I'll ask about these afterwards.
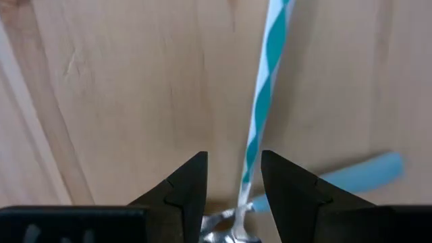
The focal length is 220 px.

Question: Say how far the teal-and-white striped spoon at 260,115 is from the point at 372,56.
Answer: 64 millimetres.

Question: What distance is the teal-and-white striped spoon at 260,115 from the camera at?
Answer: 111 millimetres.

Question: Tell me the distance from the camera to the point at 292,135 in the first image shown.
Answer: 118 millimetres.

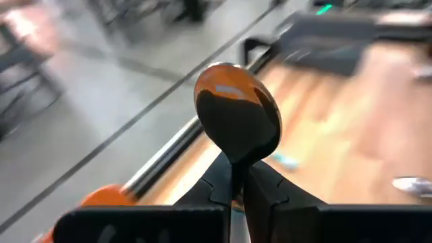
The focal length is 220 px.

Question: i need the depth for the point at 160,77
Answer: 2477 millimetres.

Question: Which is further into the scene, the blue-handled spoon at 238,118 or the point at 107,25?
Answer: The point at 107,25.

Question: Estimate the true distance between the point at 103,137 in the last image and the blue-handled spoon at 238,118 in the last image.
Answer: 2061 millimetres.

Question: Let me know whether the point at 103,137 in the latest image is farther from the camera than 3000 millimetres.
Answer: No.

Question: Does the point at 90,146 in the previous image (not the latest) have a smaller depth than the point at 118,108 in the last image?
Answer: Yes.

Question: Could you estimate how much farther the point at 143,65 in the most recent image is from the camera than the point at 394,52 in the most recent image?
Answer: 2278 millimetres.

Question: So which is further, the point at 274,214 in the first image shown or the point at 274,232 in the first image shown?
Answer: The point at 274,232 in the first image shown.

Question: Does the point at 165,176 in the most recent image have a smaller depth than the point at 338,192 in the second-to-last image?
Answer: No.

